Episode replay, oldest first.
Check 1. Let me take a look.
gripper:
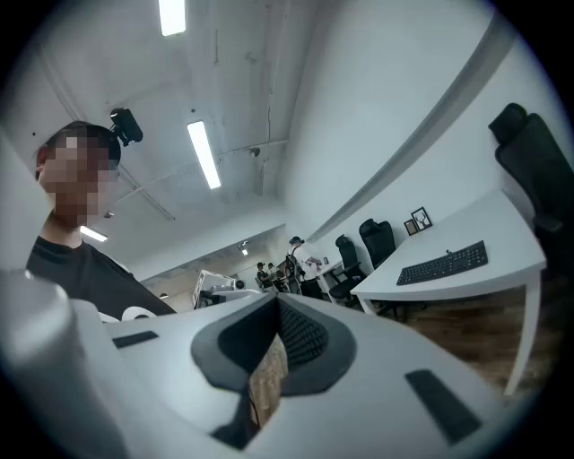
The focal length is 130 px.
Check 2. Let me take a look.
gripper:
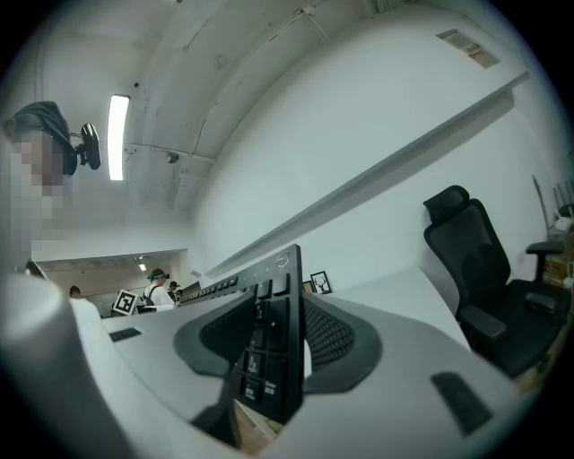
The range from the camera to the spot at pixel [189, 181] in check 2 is 2.1 m.
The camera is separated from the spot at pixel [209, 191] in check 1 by 2.7 m.
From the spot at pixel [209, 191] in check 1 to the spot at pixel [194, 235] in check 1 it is 1.1 m.
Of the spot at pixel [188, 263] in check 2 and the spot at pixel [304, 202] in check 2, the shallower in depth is the spot at pixel [304, 202] in check 2.
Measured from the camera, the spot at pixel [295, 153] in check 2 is 1.1 m away.
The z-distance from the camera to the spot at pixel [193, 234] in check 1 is 2.8 m.
